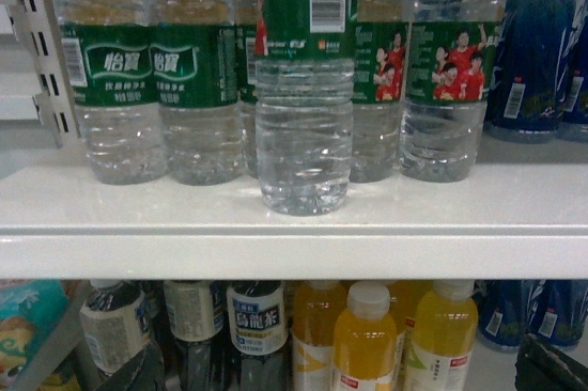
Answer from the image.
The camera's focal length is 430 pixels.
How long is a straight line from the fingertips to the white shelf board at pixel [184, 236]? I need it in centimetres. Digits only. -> 19.5
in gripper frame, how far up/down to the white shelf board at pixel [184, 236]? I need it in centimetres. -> down 5.6
